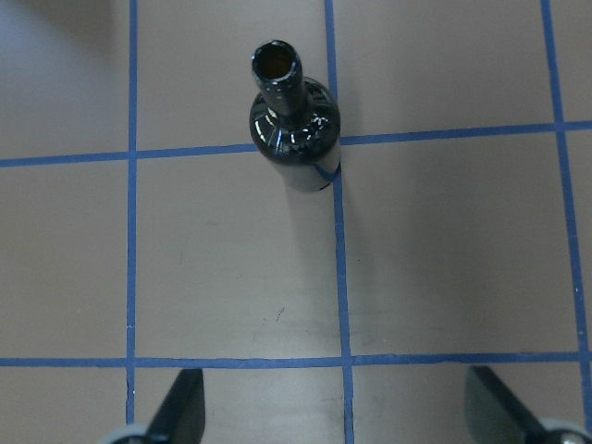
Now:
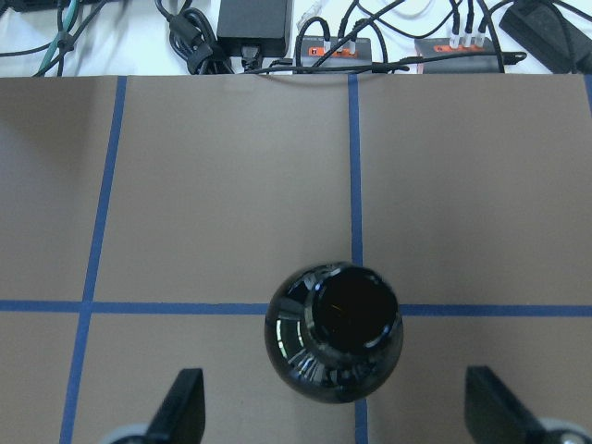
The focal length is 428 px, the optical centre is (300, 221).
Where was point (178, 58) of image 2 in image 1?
out of view
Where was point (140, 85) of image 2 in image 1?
out of view
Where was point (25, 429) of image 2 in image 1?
[103, 241]
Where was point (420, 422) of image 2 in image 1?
[382, 218]
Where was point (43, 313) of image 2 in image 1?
[102, 162]
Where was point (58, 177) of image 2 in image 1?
[95, 58]
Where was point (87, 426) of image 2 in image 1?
[145, 236]
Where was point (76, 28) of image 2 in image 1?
out of view
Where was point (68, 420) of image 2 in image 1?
[132, 233]
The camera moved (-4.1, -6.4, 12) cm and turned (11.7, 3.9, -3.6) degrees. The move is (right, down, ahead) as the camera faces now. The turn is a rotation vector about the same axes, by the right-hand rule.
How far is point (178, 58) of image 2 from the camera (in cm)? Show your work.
Match in image 1: out of view, so can't triangulate
Depth ≈ 53.5 cm
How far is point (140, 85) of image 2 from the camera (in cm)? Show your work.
Match in image 1: out of view, so can't triangulate
Depth ≈ 44.7 cm
